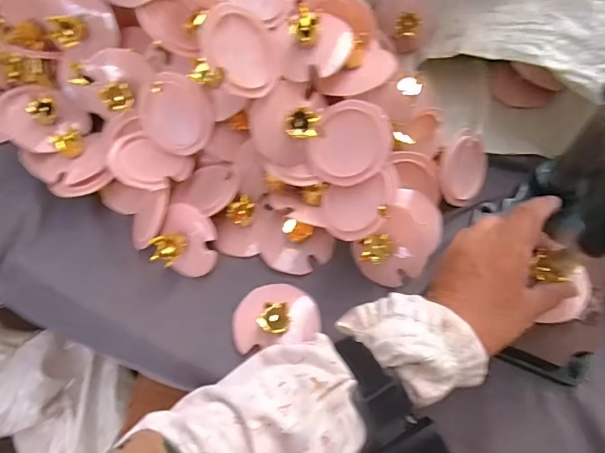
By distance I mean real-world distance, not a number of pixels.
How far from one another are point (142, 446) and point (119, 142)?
27.7 cm

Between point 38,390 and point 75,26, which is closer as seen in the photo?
point 75,26

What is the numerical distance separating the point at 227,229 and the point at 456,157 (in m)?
0.236

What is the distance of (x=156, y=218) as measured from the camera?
15.22 inches

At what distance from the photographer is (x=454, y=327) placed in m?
0.293

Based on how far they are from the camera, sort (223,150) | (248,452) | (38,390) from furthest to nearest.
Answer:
1. (38,390)
2. (223,150)
3. (248,452)

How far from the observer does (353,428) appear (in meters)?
0.270

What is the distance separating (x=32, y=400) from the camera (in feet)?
1.864

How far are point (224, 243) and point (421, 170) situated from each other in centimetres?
20.5

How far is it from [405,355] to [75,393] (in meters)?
0.556

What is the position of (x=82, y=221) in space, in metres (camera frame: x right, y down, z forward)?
(-0.236, -0.006, 0.445)

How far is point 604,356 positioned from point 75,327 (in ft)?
1.663

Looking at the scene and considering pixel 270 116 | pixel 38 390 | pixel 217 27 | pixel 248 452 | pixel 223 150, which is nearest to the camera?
pixel 248 452

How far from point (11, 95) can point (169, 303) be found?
0.921 ft

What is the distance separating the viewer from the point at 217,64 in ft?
1.091

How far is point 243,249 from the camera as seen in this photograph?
1.361 feet

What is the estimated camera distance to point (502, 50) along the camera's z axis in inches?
16.53

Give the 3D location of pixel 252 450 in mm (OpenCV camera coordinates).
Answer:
(-30, 134, 251)

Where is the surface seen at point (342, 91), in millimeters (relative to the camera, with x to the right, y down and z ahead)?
(38, -127, 390)

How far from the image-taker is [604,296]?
0.369 m

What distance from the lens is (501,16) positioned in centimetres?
44.1

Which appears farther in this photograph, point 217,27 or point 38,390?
point 38,390
